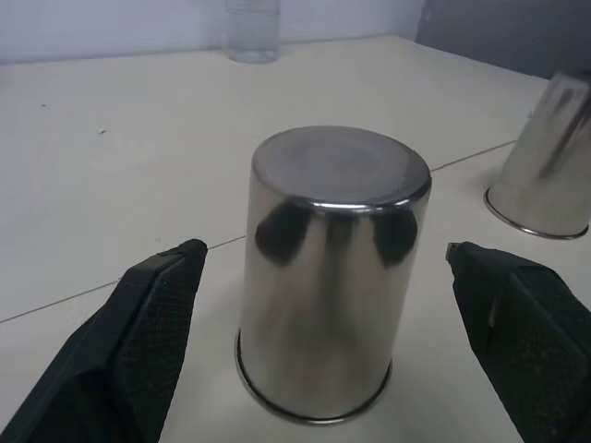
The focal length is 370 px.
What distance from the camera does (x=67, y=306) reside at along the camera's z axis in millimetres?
154

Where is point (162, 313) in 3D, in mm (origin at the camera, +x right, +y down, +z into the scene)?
(-26, 18, 71)

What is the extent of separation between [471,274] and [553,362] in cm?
2.8

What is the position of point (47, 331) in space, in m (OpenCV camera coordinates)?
(-0.099, 0.044, 0.144)

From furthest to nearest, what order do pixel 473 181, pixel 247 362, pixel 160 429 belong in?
1. pixel 473 181
2. pixel 247 362
3. pixel 160 429

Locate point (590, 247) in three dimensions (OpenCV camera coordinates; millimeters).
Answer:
(173, 15, 211)

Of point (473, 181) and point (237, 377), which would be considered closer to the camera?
point (237, 377)

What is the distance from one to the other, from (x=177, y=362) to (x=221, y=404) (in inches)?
2.18

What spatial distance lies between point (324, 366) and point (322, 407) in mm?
21

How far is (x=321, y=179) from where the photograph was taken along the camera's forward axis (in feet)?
0.30

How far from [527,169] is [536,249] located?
4.7 cm

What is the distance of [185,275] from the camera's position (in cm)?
8.6

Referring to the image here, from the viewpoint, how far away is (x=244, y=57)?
1.605ft

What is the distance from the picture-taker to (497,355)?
0.08 meters

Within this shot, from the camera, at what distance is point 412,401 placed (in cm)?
12.8

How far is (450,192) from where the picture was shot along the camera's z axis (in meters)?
0.25

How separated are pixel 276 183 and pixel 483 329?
5.8 cm

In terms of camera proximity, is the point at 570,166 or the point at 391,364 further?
the point at 570,166

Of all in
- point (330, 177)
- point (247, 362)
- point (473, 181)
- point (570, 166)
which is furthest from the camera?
point (473, 181)

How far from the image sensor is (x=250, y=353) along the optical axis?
0.397 feet

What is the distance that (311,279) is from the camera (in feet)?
0.30

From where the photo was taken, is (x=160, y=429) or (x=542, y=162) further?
(x=542, y=162)

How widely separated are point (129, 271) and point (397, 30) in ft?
2.68
